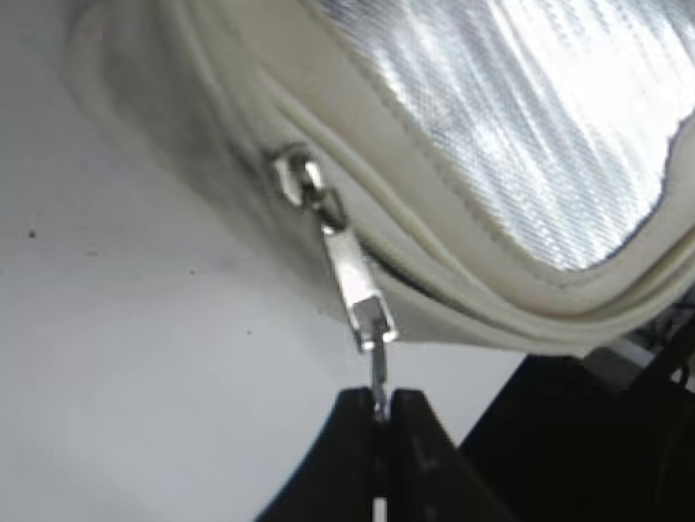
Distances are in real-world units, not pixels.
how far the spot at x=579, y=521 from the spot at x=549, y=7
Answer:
about 421 mm
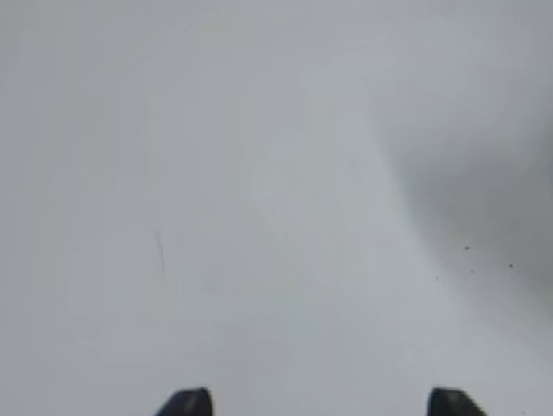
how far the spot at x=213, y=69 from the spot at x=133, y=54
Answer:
about 69 mm
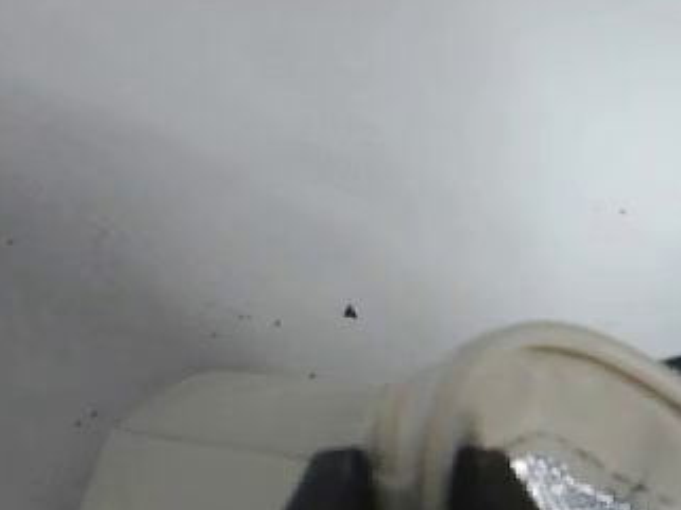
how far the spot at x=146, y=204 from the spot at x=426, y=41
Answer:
about 93 mm
